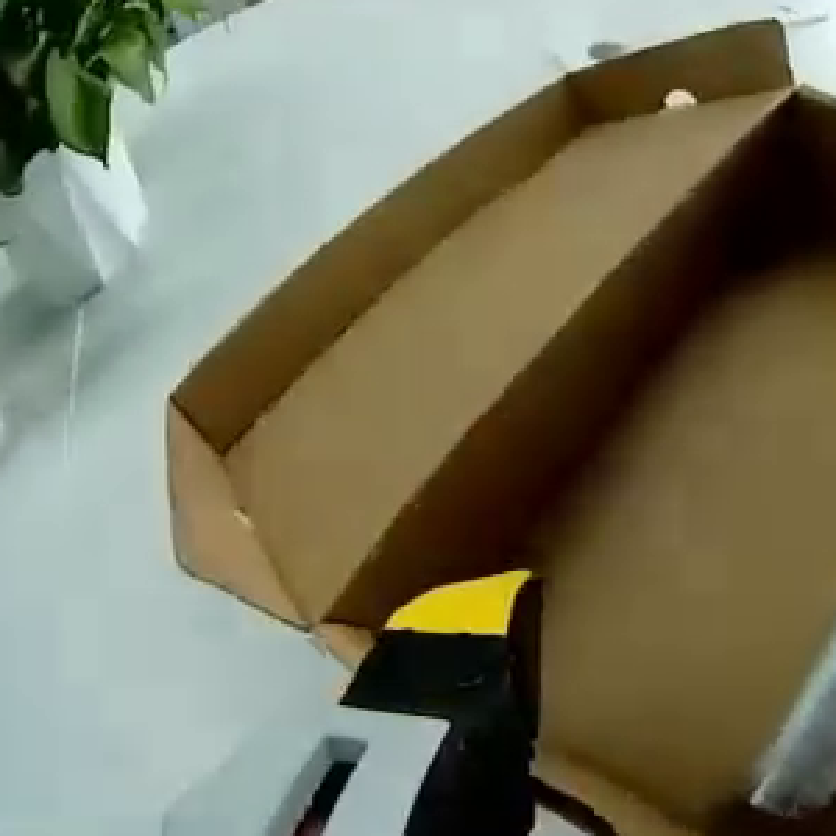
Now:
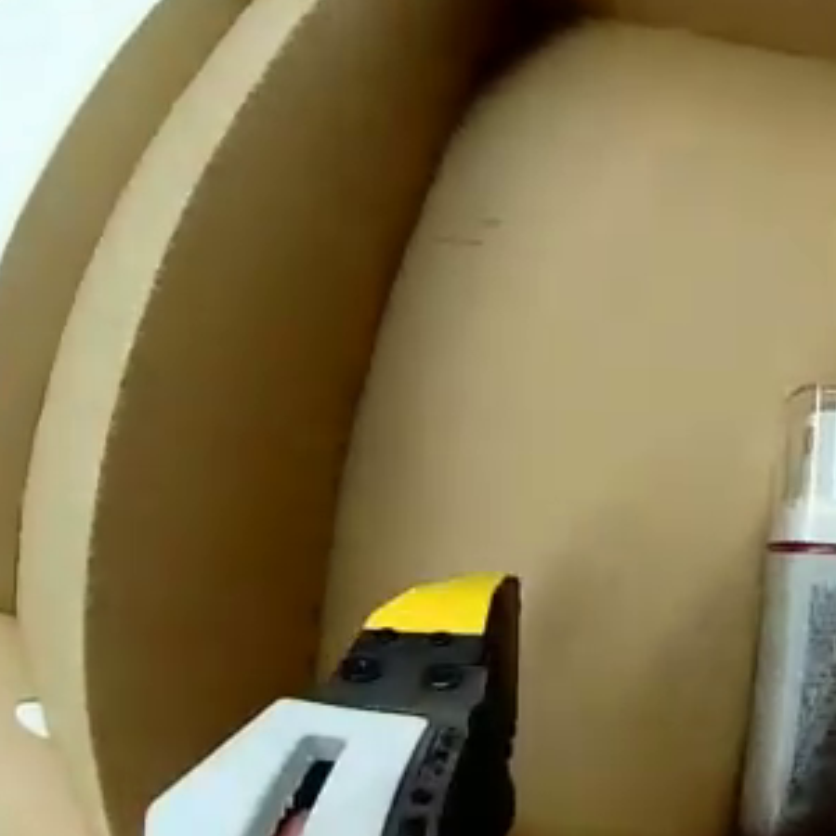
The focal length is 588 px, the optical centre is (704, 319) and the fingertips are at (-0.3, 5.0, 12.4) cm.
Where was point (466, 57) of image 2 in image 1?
[732, 249]
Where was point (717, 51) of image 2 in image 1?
out of view
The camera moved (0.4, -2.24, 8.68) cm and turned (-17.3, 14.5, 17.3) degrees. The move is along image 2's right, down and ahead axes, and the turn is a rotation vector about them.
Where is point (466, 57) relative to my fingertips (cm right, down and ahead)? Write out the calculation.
In image 1: (732, 249)
Lens distortion: too large to triangulate
Depth by eye ~ 17.6 cm
Right of the camera ~ -8.2 cm
Down from the camera ~ -9.0 cm
Offset = (right, down, depth) - fingertips = (-8.2, -9.0, 17.6) - (-0.3, 5.0, 12.4) = (-7.9, -14.0, 5.2) cm
Between the fingers? no
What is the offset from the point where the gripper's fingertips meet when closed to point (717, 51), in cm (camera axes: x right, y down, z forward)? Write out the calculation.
In image 1: out of view, so can't triangulate
Depth by eye ~ 21.2 cm
Right of the camera ~ 0.5 cm
Down from the camera ~ -10.4 cm
Offset = (right, down, depth) - fingertips = (0.5, -10.4, 21.2) - (-0.3, 5.0, 12.4) = (0.8, -15.4, 8.8) cm
Between the fingers? no
